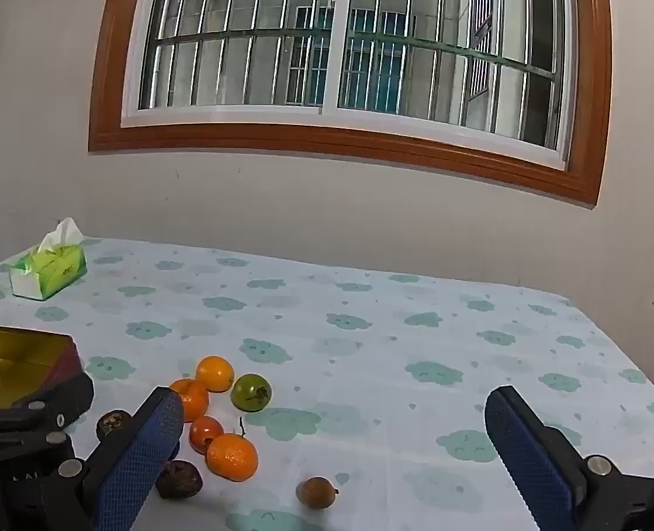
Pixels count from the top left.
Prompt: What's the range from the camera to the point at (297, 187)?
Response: 899 mm

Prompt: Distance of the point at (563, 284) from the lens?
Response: 859 mm

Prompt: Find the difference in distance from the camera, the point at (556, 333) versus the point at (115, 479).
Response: 465 mm

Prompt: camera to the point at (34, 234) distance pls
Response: 1077 mm

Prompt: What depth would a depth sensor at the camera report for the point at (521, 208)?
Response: 831 mm

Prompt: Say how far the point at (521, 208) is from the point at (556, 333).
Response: 419 mm

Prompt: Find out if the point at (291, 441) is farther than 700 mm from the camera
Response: no

